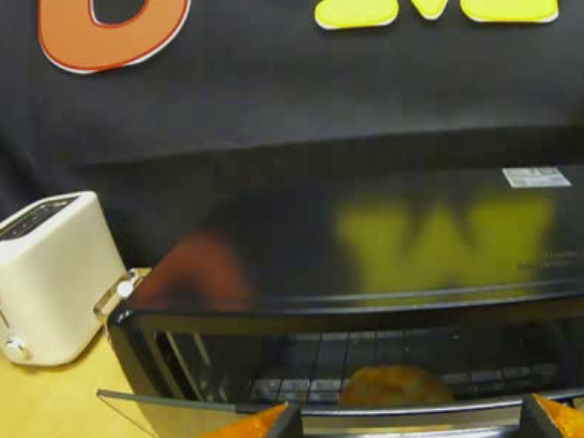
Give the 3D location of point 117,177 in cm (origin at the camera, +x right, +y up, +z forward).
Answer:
(-25.7, 6.6, 64.3)

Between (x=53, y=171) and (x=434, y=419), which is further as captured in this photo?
(x=53, y=171)

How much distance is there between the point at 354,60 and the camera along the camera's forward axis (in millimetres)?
548

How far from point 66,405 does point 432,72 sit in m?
0.599

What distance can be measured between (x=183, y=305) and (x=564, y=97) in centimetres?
55.2

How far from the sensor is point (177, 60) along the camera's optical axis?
1.894 ft

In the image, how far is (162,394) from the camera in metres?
0.240

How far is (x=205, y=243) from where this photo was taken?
29.1 cm

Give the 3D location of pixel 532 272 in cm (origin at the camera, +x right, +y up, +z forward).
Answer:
(10.7, -2.8, 18.8)

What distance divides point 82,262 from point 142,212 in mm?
168

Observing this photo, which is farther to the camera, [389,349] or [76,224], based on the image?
[76,224]

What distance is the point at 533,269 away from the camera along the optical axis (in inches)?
7.50

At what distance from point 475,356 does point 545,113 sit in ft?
1.309

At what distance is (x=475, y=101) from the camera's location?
538mm

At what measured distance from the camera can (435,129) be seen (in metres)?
0.558

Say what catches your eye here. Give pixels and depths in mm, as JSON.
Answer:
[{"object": "bread roll", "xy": [393, 387], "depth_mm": 247}, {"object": "white toaster", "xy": [38, 276], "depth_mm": 420}, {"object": "electric oven", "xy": [425, 298], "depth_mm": 188}]

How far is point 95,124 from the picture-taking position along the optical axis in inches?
24.45

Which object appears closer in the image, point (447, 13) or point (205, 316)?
point (205, 316)
